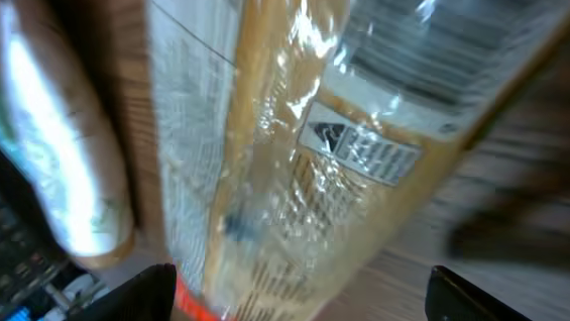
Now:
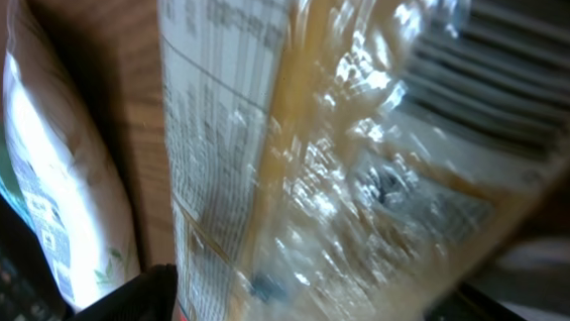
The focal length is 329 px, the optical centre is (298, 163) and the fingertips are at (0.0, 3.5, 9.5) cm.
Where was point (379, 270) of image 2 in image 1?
[333, 211]
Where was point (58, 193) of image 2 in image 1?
[55, 143]
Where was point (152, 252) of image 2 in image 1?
[145, 207]
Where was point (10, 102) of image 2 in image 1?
[6, 51]
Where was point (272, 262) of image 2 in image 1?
[243, 204]
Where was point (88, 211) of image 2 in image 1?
[83, 161]
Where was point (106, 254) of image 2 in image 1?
[101, 204]
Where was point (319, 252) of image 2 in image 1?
[281, 195]
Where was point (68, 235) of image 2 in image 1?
[65, 184]
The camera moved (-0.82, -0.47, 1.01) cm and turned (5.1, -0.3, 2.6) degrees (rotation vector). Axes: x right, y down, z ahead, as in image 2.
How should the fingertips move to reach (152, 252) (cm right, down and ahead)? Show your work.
Same point in image 1: (145, 207)
Lens distortion: small, but the point shifts too little to triangulate reliably
Depth ≈ 21.3 cm
Right of the camera = (x - centre x) × depth / focal length = (152 - 298) × 21.3 / 329 = -9.5 cm
Down from the camera = (y - centre y) × depth / focal length = (252 - 163) × 21.3 / 329 = 5.8 cm
Offset = (right, down, depth) - fingertips = (-9.5, 5.8, 21.3) - (0.0, 3.5, 9.5) = (-9.5, 2.3, 11.8) cm
Between the fingers? no
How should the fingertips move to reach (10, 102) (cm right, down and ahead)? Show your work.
Same point in image 1: (6, 51)
Lens distortion: small
Corrected for the turn = (6, 51) rotated by (-5.1, 0.3, -2.6) degrees = (12, 96)
Disparity in y = 96 - 102 = -6 px, too small to triangulate
Depth ≈ 13.4 cm
Right of the camera ≈ -11.9 cm
Down from the camera ≈ -2.5 cm
Offset = (right, down, depth) - fingertips = (-11.9, -2.5, 13.4) - (0.0, 3.5, 9.5) = (-11.9, -6.0, 3.9) cm
Between the fingers? no
